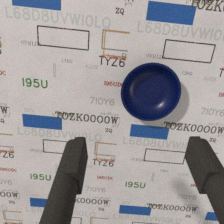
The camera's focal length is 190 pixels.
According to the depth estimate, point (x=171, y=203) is 32.9 centimetres from the camera.
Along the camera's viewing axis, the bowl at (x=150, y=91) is 25.3 centimetres out.
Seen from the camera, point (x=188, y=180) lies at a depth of 31.0 centimetres.
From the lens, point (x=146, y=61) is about 24.3 centimetres away.
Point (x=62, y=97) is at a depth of 26.4 centimetres.
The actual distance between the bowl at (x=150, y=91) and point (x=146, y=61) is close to 4.1 centimetres.
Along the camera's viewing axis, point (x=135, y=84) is 25.0 centimetres out.
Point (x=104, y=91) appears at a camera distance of 25.9 centimetres.
